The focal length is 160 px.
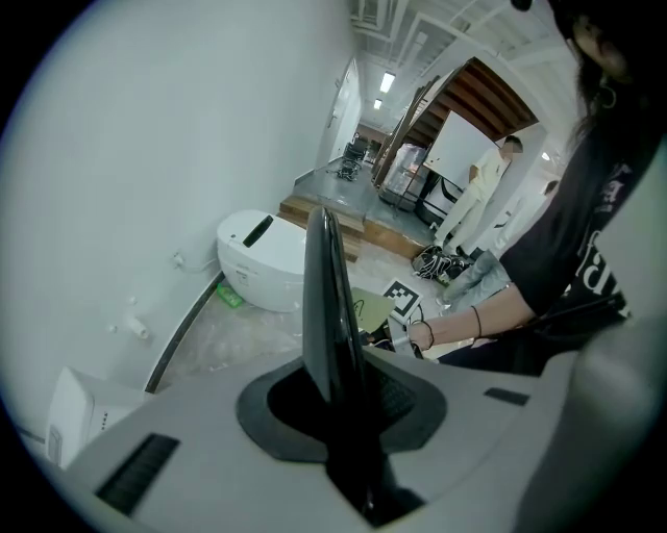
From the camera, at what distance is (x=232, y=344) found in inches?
32.04

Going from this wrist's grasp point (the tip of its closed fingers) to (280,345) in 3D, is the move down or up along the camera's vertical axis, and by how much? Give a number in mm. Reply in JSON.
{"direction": "down", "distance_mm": 438}

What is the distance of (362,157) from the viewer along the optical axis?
4.961m

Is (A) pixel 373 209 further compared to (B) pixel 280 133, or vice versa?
(A) pixel 373 209

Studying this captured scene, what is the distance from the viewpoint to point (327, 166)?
352.4 centimetres

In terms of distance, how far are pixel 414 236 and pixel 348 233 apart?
0.936m

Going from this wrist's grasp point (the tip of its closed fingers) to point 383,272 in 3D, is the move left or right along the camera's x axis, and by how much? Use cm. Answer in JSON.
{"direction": "right", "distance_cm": 52.6}

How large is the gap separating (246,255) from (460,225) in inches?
96.65

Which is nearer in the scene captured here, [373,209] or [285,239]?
[285,239]

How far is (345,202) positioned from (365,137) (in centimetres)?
460.9

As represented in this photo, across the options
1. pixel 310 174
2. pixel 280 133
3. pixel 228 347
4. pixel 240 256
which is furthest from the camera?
pixel 310 174

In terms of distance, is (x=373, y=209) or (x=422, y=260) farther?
(x=373, y=209)

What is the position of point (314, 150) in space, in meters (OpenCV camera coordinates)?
(-0.332, -1.807, 2.060)

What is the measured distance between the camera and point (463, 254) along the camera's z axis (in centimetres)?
218.1

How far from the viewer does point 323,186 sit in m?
2.328

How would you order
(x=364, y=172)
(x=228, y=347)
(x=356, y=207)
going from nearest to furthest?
(x=228, y=347) → (x=356, y=207) → (x=364, y=172)

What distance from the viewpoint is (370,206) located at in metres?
2.276

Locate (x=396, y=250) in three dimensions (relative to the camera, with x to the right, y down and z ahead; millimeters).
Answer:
(838, -249, 2087)

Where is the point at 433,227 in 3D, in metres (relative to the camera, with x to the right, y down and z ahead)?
(1.641, -0.694, 2.373)

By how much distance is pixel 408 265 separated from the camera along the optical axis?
2.002 meters

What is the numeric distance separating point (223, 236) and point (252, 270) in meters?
0.224

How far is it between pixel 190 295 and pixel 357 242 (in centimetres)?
163.2

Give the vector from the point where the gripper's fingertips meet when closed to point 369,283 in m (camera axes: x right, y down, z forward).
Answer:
(0.328, 0.101, 1.441)

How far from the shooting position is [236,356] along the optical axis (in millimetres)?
774

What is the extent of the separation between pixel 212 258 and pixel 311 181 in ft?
6.614

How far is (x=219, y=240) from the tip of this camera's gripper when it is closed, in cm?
84.5

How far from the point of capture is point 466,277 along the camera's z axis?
4.428ft
